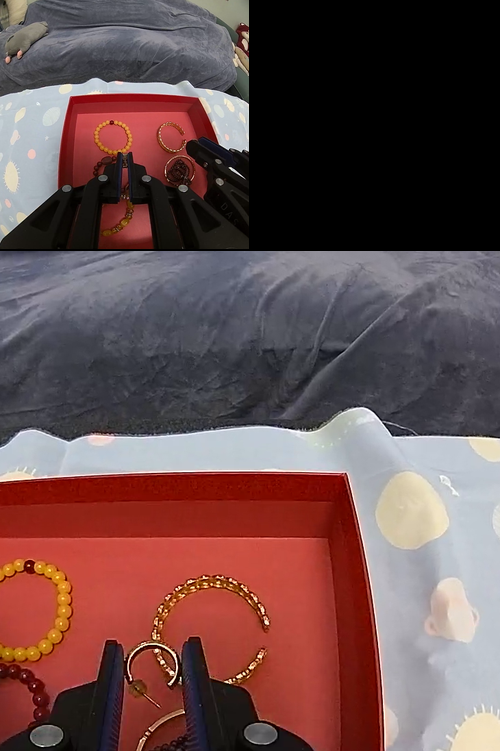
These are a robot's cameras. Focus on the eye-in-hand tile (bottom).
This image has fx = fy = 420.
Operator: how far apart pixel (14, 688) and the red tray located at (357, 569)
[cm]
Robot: The distance is about 17.0 cm.
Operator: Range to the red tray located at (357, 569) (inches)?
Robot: Around 6.8 in.
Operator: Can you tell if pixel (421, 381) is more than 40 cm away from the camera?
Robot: yes
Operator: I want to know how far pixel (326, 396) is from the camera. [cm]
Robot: About 71.6 cm from the camera.
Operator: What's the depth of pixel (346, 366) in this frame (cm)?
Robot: It's roughly 67.1 cm from the lens.
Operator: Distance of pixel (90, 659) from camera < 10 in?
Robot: yes
